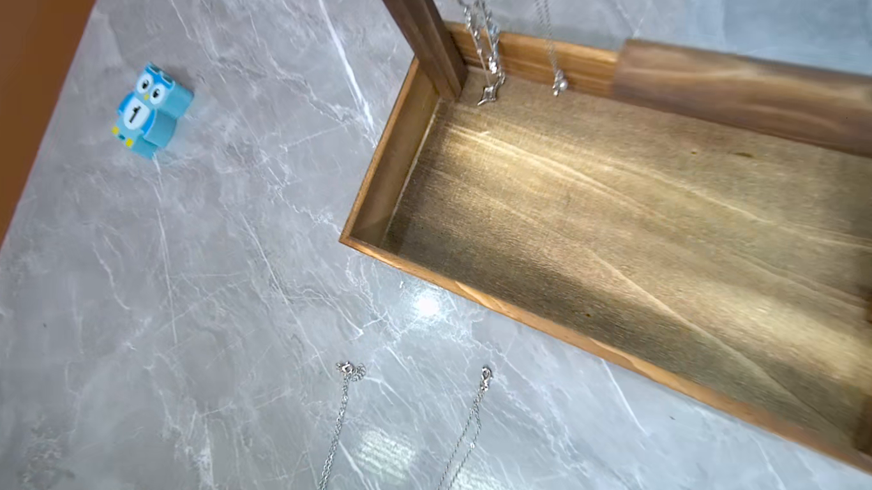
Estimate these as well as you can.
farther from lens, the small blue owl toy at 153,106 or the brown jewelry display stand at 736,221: the small blue owl toy
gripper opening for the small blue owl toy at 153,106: 2.1 inches
